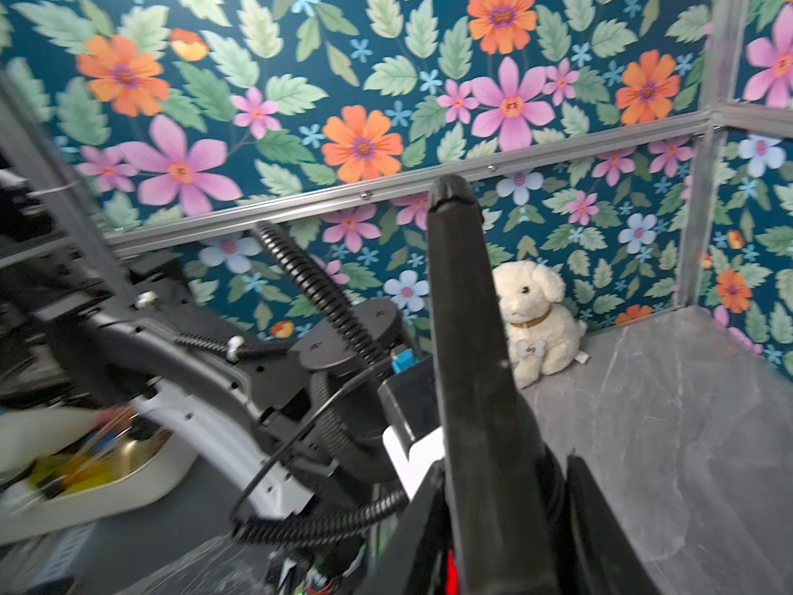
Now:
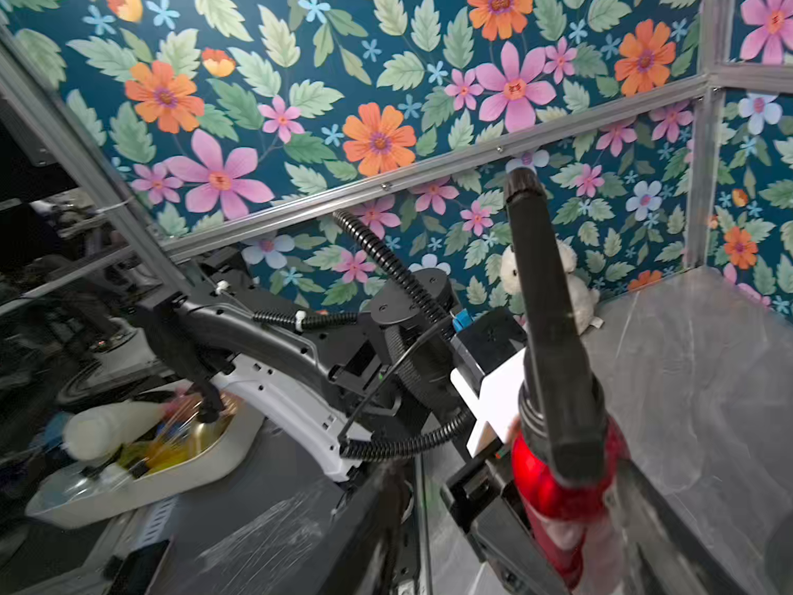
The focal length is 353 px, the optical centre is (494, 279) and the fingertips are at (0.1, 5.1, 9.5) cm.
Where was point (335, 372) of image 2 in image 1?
[269, 415]
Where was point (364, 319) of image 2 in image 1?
[292, 359]
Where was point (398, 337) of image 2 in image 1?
[325, 386]
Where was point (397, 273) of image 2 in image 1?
[329, 308]
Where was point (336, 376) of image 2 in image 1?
[269, 421]
